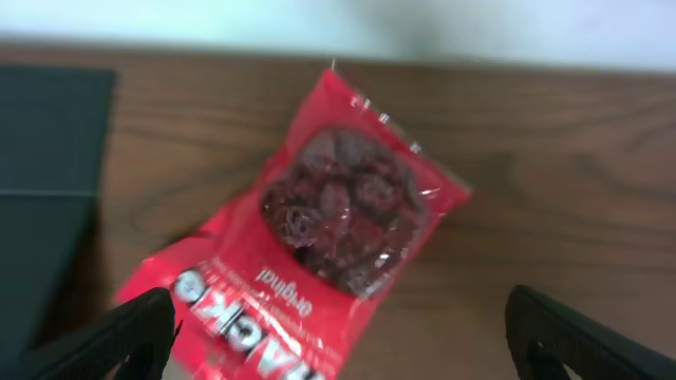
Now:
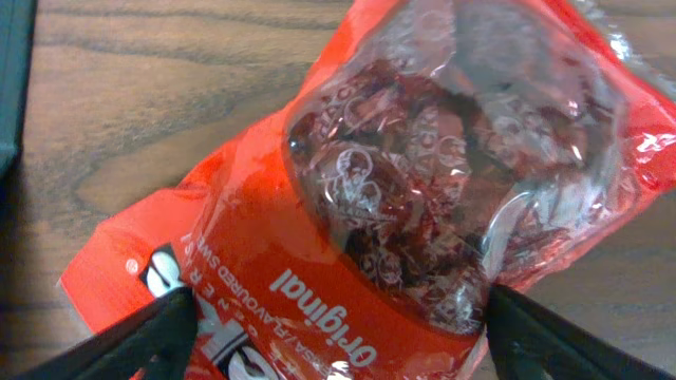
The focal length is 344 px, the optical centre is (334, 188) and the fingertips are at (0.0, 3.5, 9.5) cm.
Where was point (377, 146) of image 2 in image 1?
[304, 206]
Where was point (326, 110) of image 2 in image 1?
[278, 189]
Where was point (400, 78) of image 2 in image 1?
[315, 171]
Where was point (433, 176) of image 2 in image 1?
[334, 218]
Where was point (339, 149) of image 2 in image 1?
[287, 209]
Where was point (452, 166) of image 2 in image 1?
[343, 211]
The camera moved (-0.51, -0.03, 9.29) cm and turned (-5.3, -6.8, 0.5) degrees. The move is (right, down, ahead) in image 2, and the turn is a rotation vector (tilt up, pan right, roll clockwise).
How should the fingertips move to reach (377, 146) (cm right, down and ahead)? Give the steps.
In image 1: (304, 206)
Lens distortion: small
With the camera's turn undone = (304, 206) rotated by (5.3, 6.8, -0.5) degrees = (345, 174)
Shift in x = 345 - 377 = -32 px
Pixels from centre = 345 - 334 = 11 px
Depth = (focal length * move right - pixels from centre * move ahead) / shift = (344 * (-0.51) - 11 * 9.29) / (-32) = (-175.44 - 102.19) / (-32) = -277.63 / (-32) = 8.7 cm
Right of the camera = (x - centre x) * depth / focal length = (377 - 334) * 8.7 / 344 = 1.1 cm
Down from the camera = (y - centre y) * depth / focal length = (146 - 188) * 8.7 / 344 = -1.1 cm
Offset = (right, down, depth) - fingertips = (1.1, -1.1, 8.7) - (0.0, 3.5, 9.5) = (1.1, -4.6, -0.8) cm
Between the fingers? no
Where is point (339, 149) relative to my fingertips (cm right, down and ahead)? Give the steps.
In image 1: (287, 209)
Lens distortion: small, but there's too little parallax to triangulate reliably
Estimated depth: about 7.7 cm
Right of the camera = (x - centre x) * depth / focal length = (339 - 334) * 7.7 / 344 = 0.1 cm
Down from the camera = (y - centre y) * depth / focal length = (149 - 188) * 7.7 / 344 = -0.9 cm
Offset = (right, down, depth) - fingertips = (0.1, -0.9, 7.7) - (0.0, 3.5, 9.5) = (0.1, -4.4, -1.8) cm
Between the fingers? no
